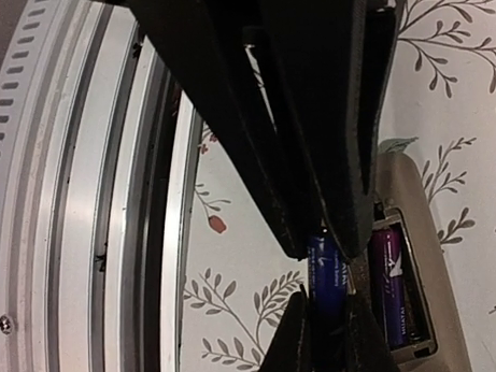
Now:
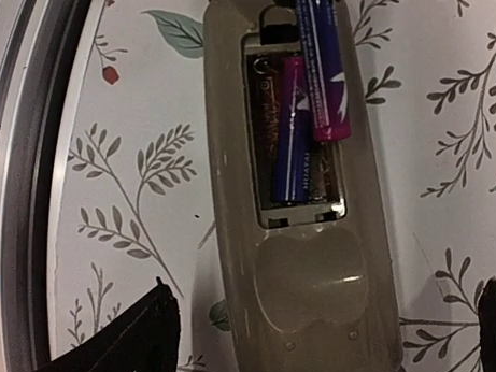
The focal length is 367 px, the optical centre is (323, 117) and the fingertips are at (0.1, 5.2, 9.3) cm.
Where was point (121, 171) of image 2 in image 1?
[238, 309]
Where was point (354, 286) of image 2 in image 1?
out of view
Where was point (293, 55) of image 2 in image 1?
[381, 231]
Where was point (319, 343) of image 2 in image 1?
out of view
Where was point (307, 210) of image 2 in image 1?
[407, 350]
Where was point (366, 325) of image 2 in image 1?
out of view
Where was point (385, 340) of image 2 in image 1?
out of view
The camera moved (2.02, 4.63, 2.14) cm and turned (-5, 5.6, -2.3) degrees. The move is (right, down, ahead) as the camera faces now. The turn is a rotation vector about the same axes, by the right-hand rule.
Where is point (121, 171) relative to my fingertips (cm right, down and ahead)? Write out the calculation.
In image 1: (238, 309)
Lens distortion: too large to triangulate
Depth ≈ 11.4 cm
Right of the camera ≈ -7.1 cm
Down from the camera ≈ 1.9 cm
From the fingertips = (right, down, depth) − fingertips = (-7.1, 1.9, 11.4) − (0.1, 5.2, 9.3) = (-7.2, -3.3, 2.1) cm
Would closing now pinch that exact spot? no
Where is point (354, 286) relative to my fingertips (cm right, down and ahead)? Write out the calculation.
In image 1: out of view, so can't triangulate
Depth ≈ 9.0 cm
Right of the camera ≈ 0.8 cm
Down from the camera ≈ 4.5 cm
From the fingertips = (right, down, depth) − fingertips = (0.8, 4.5, 9.0) − (0.1, 5.2, 9.3) = (0.7, -0.7, -0.3) cm
Would closing now pinch that exact spot? yes
